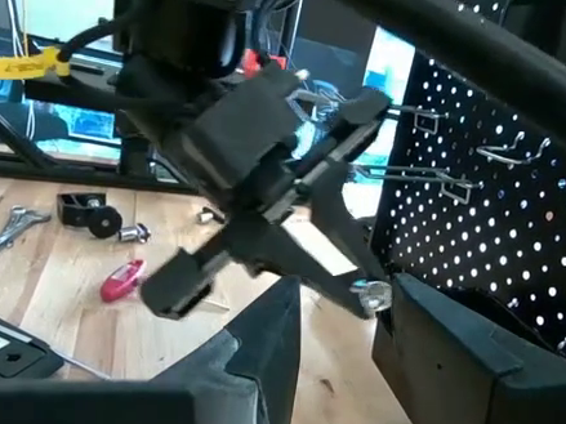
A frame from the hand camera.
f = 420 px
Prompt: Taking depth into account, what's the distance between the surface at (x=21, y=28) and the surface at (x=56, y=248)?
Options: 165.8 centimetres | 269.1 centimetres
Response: 269.1 centimetres

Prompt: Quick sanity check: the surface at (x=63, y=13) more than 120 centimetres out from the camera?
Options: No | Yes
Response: Yes

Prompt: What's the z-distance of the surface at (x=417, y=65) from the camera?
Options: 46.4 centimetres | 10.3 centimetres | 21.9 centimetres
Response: 46.4 centimetres

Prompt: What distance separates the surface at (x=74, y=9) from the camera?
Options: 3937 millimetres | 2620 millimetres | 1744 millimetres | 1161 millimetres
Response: 2620 millimetres

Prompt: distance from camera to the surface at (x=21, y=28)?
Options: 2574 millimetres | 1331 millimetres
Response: 2574 millimetres

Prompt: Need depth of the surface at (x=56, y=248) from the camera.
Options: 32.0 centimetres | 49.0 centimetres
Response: 49.0 centimetres

